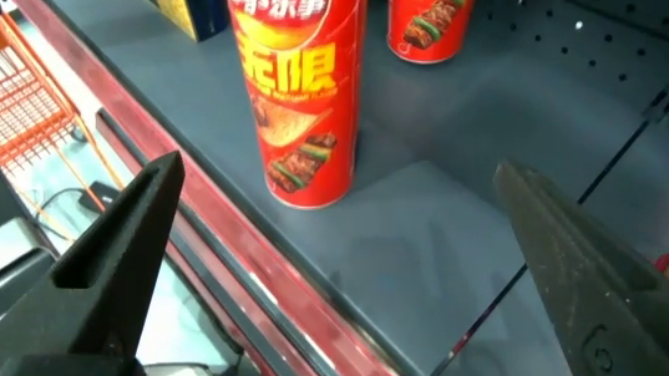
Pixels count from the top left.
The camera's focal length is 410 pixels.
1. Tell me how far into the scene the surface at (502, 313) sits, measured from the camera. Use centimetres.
25.9 centimetres
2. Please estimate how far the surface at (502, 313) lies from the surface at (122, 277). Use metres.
0.238 metres
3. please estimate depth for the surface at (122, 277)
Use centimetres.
8.0 centimetres
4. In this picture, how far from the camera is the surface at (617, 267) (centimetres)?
8.3 centimetres
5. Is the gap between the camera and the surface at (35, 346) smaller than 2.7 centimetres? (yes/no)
no
